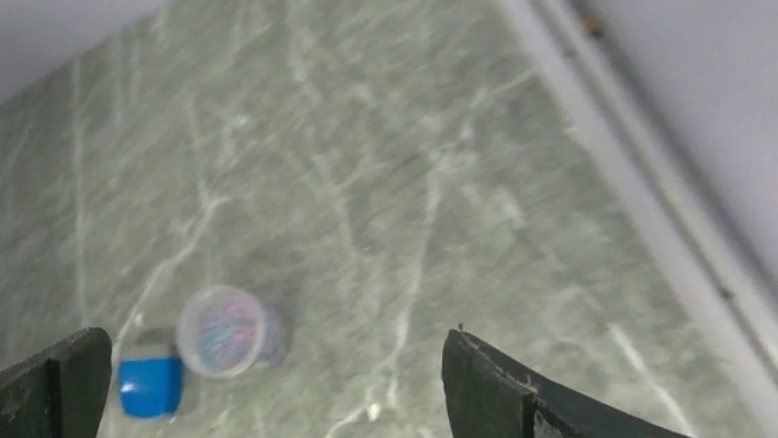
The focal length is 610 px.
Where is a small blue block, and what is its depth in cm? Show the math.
Location: (150, 374)
Opposite edges: (120, 388), (183, 381)
Span in the image = sqrt((183 - 120)**2 + (388 - 381)**2) = 63 px
True span ~ 4.5 cm
Distance from the camera = focal length * true span / span in the image = 610 * 4.5 / 63 = 43.6 cm
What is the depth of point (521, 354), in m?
0.377
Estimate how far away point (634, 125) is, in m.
0.392
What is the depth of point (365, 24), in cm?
46.0
